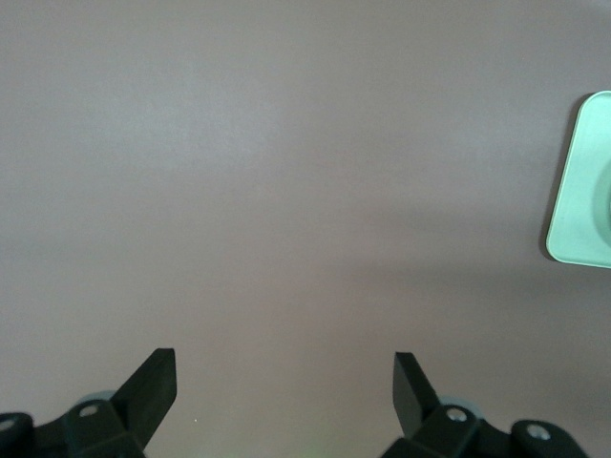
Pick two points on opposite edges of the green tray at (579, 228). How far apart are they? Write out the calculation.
Real size ~ 24.1 cm
Edge pixels: (579, 112), (579, 263)
Size in the image = 263 - 112 = 151 px
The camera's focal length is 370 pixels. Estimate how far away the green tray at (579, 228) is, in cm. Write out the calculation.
Distance = focal length * real size / size in the image = 370 * 24.1 / 151 = 59.1 cm
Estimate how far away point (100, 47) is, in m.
0.558
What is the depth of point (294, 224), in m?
0.601
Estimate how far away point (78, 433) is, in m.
0.095
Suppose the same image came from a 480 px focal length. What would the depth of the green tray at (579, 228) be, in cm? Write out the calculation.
Distance = focal length * real size / size in the image = 480 * 24.1 / 151 = 76.6 cm
